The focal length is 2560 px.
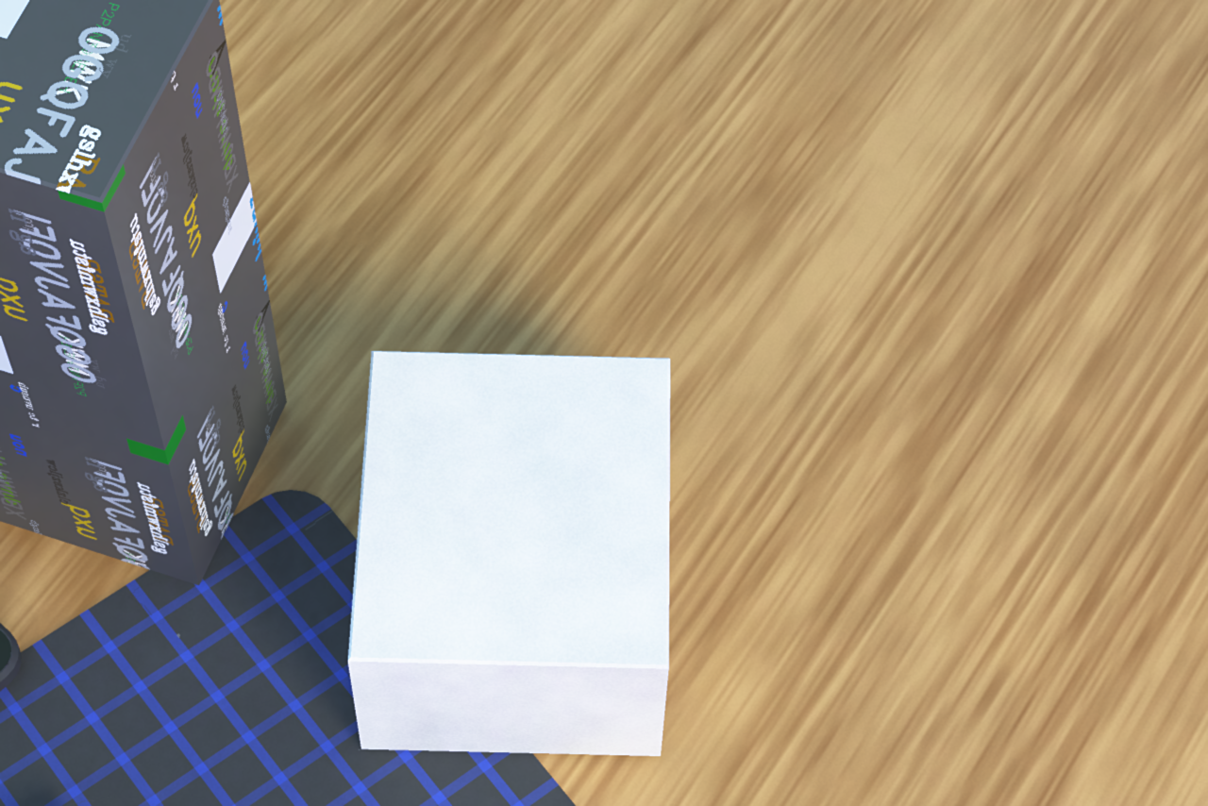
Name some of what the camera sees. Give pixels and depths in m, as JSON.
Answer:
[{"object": "box", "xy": [513, 554], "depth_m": 0.745}]

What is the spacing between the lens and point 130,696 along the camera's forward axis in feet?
2.59

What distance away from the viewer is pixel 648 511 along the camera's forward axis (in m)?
0.75

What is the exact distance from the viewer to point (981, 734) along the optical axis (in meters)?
0.79

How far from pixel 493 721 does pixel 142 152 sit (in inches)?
8.32

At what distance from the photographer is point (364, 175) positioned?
89.3 cm

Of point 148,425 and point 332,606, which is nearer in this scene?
point 148,425

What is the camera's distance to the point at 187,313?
2.359 feet

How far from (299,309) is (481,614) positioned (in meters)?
0.17

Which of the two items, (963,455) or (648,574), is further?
(963,455)

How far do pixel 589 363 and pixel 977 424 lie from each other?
145 millimetres

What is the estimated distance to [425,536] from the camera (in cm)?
74.7

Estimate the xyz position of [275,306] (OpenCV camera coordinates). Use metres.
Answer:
(-0.111, -0.033, 0.865)

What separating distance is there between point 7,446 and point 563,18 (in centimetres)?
27.7

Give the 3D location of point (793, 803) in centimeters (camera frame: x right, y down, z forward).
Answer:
(5.7, 12.1, 77.5)

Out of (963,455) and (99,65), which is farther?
(963,455)

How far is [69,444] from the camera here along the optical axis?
75.4 cm

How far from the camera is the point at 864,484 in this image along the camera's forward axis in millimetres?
833
